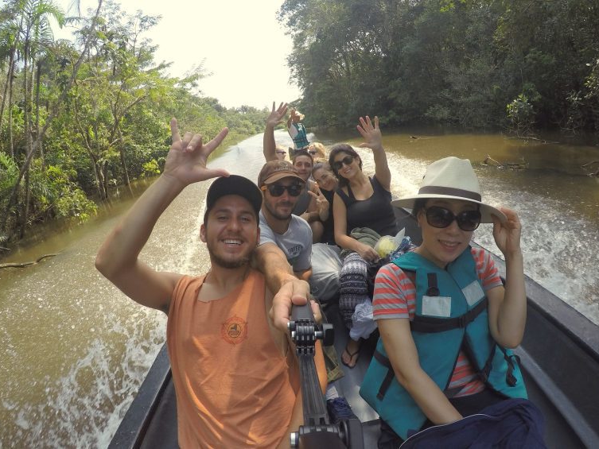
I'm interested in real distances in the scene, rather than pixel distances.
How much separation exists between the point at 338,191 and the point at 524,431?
6.52ft

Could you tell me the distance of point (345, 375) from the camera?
210cm

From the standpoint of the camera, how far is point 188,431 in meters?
1.33

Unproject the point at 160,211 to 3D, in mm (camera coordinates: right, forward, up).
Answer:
(-467, 1233, 43)

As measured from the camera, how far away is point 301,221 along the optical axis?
7.81 feet

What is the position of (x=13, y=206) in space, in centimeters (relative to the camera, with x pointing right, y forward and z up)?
(-509, 656, 33)

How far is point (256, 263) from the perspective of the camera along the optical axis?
1.51 meters

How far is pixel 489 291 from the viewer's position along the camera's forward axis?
4.73 ft

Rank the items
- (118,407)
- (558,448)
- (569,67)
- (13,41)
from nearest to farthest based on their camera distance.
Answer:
1. (558,448)
2. (118,407)
3. (13,41)
4. (569,67)

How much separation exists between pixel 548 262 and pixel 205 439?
3.88m

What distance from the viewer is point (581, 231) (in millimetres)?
4407

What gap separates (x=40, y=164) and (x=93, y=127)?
8.34 feet

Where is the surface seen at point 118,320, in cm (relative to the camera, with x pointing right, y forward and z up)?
(-200, 406, -106)

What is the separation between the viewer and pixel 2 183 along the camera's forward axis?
6.26 meters

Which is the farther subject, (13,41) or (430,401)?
(13,41)

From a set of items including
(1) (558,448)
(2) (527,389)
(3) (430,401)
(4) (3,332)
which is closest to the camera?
(3) (430,401)

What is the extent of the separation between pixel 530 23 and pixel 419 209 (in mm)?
8754

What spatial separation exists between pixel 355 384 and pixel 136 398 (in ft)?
3.71

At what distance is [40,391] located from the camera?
3.13 metres

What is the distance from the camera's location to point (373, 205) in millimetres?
2828

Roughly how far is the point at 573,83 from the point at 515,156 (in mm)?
3733

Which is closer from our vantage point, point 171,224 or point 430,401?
point 430,401

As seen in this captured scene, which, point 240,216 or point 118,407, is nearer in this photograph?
point 240,216
